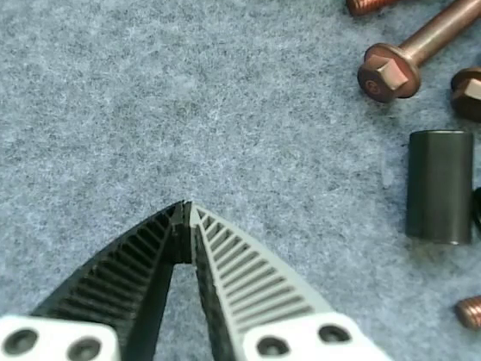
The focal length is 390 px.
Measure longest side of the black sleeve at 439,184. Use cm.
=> 3.3 centimeters
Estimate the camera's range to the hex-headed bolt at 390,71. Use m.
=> 0.120 meters
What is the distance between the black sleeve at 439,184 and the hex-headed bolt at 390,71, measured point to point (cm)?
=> 3.7 centimeters
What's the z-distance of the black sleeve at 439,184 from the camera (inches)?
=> 4.6 inches
